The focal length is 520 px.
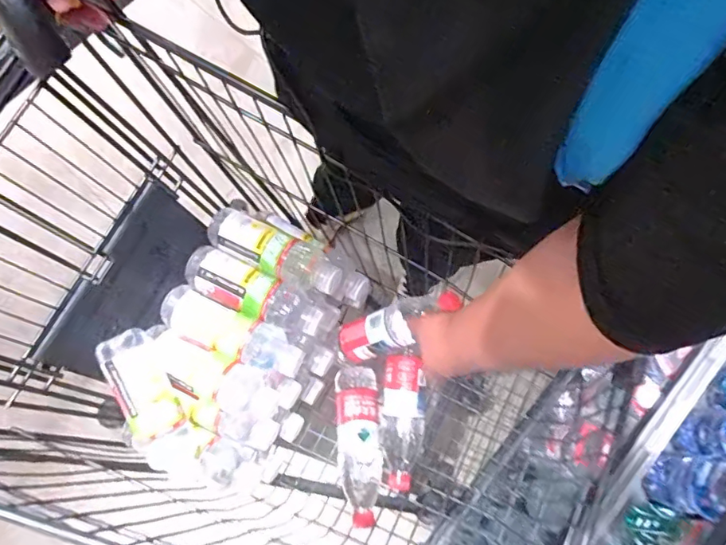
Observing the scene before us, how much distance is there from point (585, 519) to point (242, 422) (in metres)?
0.487

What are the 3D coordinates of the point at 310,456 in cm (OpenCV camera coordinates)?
(-8.3, 28.7, 81.9)

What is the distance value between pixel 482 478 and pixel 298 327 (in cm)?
60.4

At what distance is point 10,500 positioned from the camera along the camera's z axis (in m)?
0.451

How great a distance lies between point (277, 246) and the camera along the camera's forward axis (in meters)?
0.730

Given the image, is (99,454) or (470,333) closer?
(470,333)

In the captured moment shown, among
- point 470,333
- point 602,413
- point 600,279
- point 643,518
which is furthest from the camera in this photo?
point 602,413

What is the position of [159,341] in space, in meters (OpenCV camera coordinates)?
(-0.276, 0.094, 0.712)

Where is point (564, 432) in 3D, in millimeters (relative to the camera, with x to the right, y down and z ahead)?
(347, 275, 904)

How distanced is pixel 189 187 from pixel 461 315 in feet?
1.428

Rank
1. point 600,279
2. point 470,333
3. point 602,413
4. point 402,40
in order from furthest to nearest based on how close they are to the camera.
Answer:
point 602,413, point 470,333, point 600,279, point 402,40

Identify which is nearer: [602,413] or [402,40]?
[402,40]

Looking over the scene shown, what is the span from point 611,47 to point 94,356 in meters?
0.691

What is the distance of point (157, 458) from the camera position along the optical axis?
27.97 inches

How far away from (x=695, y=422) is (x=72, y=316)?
0.822 m

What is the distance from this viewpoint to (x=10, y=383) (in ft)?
2.000

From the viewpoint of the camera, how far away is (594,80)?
20.3 centimetres

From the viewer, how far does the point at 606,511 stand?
698mm

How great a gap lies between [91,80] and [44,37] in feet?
0.395

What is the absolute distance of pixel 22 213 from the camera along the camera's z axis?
1.853ft

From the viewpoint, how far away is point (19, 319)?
1.957 ft

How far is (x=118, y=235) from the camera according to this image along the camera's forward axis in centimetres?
66.5
